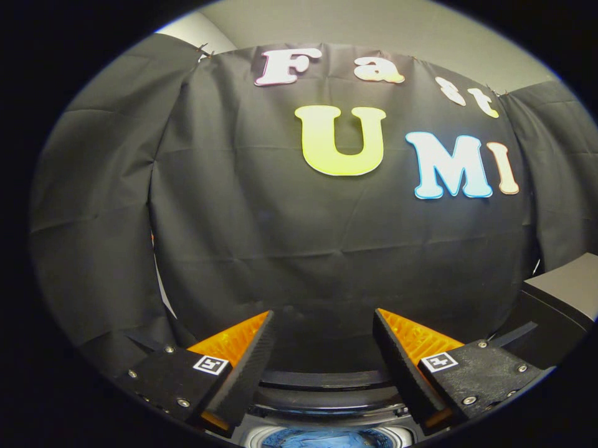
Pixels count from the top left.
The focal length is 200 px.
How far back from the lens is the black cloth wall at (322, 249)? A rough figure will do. 607 mm
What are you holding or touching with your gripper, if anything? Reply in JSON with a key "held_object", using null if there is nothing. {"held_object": null}
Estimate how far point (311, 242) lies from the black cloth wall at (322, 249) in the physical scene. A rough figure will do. 43 mm
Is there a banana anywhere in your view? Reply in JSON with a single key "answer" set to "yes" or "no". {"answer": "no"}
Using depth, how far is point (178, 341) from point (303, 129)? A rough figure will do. 906 mm
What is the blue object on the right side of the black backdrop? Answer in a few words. A letter M
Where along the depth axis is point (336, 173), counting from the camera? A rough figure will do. 616 mm
